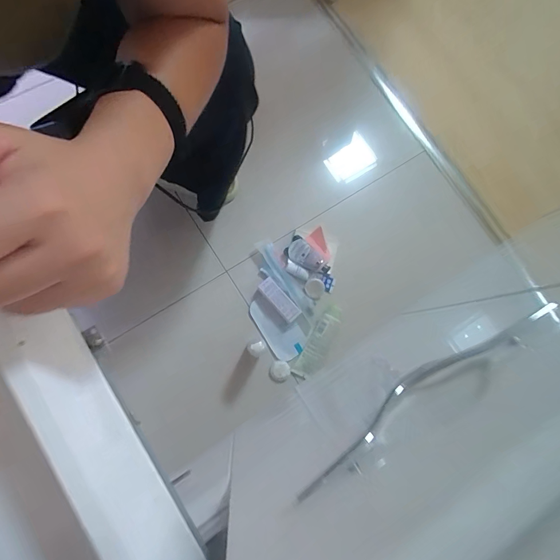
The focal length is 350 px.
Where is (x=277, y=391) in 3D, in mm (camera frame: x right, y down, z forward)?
(-4, 223, 693)

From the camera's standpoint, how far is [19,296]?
149 mm

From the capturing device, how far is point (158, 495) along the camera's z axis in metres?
0.233

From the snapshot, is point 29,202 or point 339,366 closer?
point 29,202

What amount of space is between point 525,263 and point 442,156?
0.985 ft

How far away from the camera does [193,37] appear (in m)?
0.279

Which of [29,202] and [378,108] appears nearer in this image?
[29,202]

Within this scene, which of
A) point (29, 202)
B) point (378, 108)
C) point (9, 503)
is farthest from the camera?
point (378, 108)

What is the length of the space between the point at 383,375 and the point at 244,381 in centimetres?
28.3

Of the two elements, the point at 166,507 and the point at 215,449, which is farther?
the point at 215,449

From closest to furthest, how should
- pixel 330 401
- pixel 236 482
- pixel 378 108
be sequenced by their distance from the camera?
pixel 236 482 < pixel 330 401 < pixel 378 108

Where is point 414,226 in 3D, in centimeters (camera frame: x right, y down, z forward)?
(39.9, -15.8, 102.5)

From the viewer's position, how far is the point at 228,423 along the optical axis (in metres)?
0.662

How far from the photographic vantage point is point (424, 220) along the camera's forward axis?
3.206ft

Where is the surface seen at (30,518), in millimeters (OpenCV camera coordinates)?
(-162, 155, 225)

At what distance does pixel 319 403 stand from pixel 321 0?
954 millimetres

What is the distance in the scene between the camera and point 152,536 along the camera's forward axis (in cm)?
21.8

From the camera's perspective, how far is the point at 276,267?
0.726 meters

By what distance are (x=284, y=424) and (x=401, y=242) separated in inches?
27.34

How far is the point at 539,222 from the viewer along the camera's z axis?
26.16 inches

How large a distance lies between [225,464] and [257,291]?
1.080ft

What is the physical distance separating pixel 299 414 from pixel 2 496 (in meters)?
0.522

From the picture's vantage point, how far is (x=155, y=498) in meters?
0.231
